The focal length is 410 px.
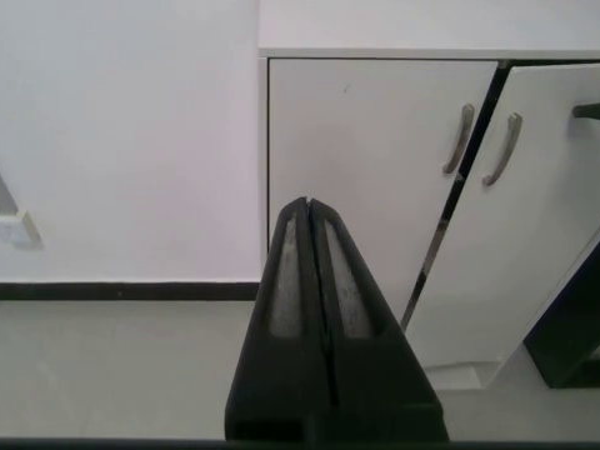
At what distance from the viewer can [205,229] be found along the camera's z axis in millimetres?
1082

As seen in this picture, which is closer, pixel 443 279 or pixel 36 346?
pixel 443 279

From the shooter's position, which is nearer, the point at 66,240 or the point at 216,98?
the point at 216,98

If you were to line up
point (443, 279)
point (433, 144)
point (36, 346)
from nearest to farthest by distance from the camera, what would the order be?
point (433, 144), point (443, 279), point (36, 346)

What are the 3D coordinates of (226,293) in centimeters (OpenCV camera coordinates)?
(-22.6, 20.8, 124.0)

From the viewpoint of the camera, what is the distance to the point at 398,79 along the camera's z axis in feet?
1.69

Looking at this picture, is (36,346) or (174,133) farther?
(36,346)

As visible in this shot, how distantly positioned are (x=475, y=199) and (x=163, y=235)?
778mm

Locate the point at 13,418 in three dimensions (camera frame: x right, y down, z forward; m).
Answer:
(-0.730, 0.492, 0.983)

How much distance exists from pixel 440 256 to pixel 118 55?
718 mm

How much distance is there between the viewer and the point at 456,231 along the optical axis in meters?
0.71

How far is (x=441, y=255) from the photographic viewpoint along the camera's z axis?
74.3cm

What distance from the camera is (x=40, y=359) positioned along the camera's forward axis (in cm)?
109.3

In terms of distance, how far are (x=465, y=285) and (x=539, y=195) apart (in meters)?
0.22

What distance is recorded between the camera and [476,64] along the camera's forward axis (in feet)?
1.69

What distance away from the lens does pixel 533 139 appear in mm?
593

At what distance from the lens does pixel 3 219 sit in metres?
0.98

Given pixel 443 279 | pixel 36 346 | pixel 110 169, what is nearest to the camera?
pixel 443 279

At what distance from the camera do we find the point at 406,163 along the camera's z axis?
23.68 inches

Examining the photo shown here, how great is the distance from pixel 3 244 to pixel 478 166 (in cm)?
117.7

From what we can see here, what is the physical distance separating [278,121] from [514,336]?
75.1 centimetres

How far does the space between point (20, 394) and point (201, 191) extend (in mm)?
726

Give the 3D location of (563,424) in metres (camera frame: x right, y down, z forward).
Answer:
(0.681, 0.518, 1.091)
